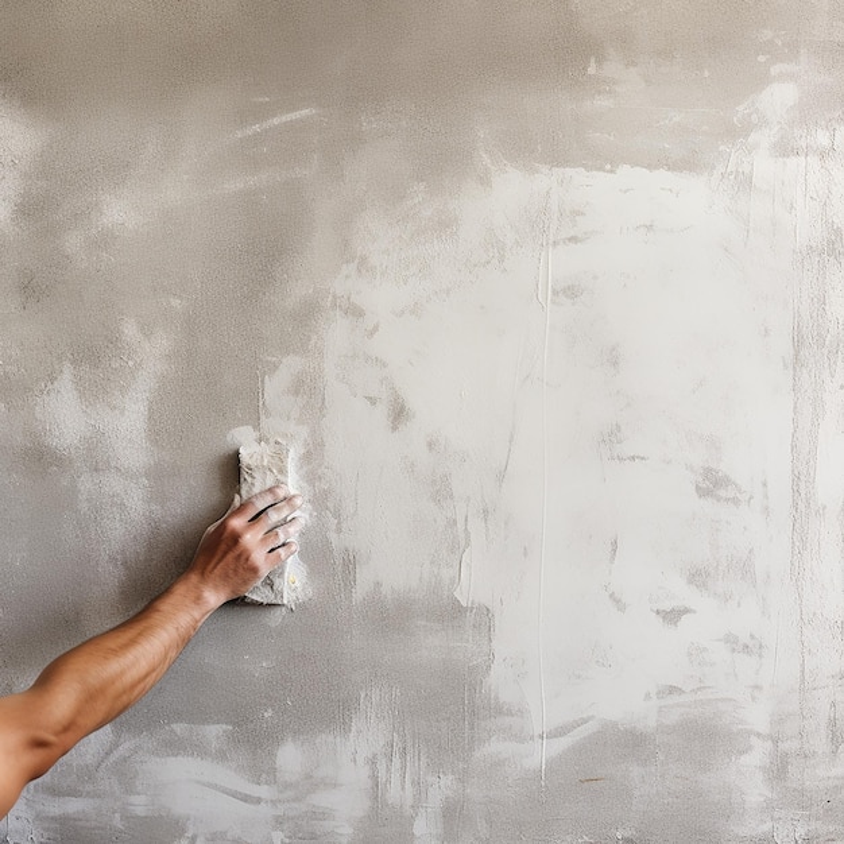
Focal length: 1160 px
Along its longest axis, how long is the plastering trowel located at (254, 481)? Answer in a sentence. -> From one end to the other, the plastering trowel located at (254, 481) is roughly 0.20 meters.
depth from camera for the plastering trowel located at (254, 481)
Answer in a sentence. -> Measured from the camera, the plastering trowel located at (254, 481) is 1.37 meters away.
